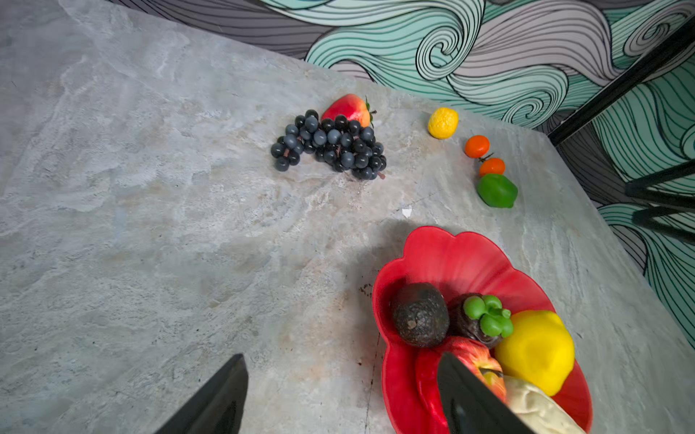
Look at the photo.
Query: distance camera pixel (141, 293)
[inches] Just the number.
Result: 8.4
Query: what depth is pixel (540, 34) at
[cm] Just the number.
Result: 51.0
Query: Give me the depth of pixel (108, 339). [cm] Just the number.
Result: 19.2
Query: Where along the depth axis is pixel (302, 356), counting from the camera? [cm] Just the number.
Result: 23.2
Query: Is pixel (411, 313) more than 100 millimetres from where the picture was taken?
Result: yes
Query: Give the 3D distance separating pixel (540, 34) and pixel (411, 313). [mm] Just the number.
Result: 640
